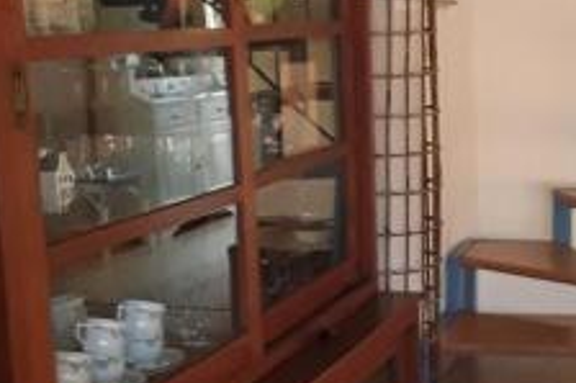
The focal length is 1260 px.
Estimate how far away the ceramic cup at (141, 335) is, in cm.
195.5
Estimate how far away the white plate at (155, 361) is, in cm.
196.2
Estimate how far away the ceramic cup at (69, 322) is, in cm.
175.6
